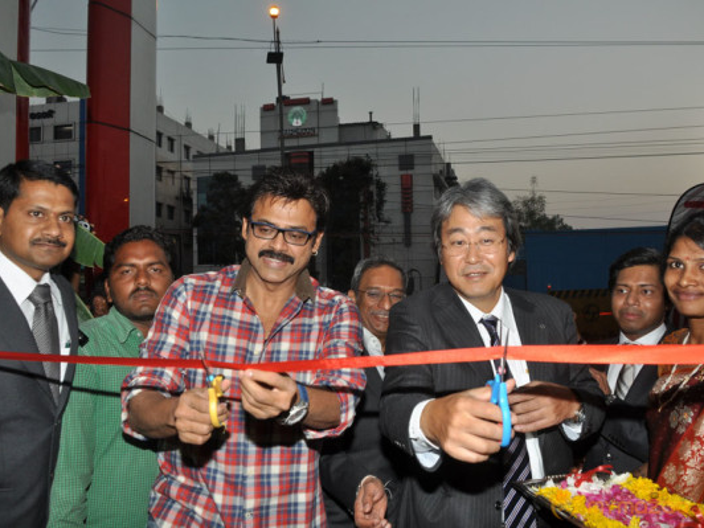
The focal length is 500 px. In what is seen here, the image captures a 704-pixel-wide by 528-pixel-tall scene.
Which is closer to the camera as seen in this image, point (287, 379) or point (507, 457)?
point (287, 379)

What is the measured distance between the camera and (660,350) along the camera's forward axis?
1.64 m

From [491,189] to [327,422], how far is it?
130 cm

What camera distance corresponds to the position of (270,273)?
2.28 m

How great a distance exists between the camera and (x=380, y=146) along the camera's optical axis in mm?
48299

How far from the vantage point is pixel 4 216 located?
99.5 inches

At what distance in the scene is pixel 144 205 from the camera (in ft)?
27.4

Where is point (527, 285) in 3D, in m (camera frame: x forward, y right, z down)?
(17.77, 6.29, 0.76)

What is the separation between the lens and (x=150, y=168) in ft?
27.8

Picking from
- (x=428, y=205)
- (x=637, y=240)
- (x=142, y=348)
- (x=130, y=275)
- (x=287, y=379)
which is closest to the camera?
(x=287, y=379)

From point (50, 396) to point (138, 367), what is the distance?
59 centimetres

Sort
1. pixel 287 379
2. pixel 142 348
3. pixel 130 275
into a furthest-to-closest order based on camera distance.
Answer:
pixel 130 275 > pixel 142 348 > pixel 287 379

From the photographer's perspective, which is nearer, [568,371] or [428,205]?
[568,371]

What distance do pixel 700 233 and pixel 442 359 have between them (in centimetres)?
156

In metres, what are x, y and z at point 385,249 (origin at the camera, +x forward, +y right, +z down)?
(44.98, 3.06, -1.32)

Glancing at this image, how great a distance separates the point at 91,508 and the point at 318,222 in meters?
1.83

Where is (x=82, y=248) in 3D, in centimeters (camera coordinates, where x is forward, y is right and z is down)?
(480, -256, -15)

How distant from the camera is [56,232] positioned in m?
2.52

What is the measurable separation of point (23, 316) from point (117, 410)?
0.67 m

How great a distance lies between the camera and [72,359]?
2.27 metres

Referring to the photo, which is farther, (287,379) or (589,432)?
(589,432)

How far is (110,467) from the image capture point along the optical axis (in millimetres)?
2579

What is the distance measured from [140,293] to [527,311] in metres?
2.26
